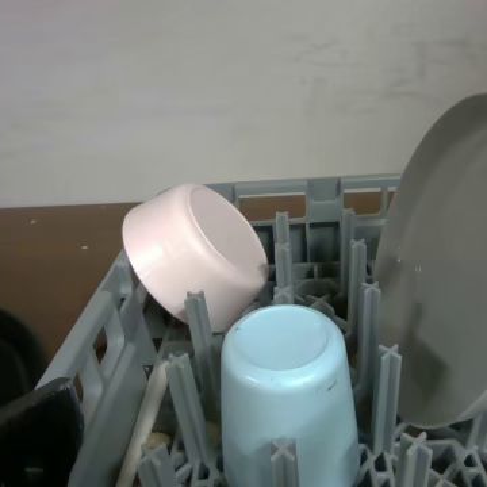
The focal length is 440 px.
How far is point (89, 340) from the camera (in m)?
0.235
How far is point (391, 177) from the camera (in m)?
0.401
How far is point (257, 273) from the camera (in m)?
0.328
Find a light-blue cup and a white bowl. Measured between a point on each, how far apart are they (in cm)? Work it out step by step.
Light-blue cup: at (284, 369), depth: about 18.9 cm
White bowl: at (194, 249), depth: about 29.6 cm
Offset across the image: about 8.0 cm
Depth offset = 29.6 - 18.9 = 10.7 cm
Distance = sqrt(offset across the image^2 + depth offset^2) = sqrt(8.0^2 + 10.7^2) = 13.4 cm
